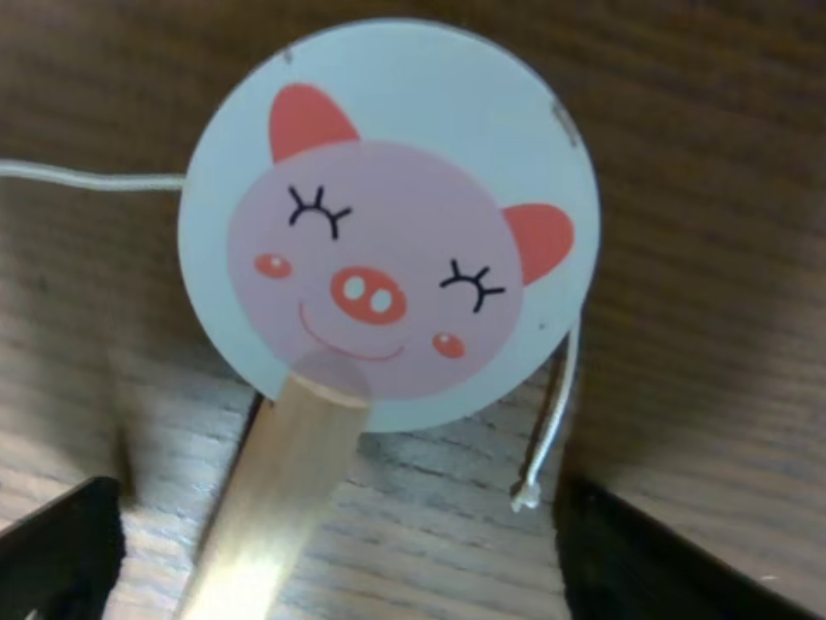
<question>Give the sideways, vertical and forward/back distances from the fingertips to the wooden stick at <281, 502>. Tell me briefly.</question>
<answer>The fingertips need to go 0.006 m left, 0.013 m up and 0.012 m back.</answer>
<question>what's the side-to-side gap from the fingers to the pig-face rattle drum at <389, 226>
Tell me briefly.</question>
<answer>Probably 0.008 m right.</answer>
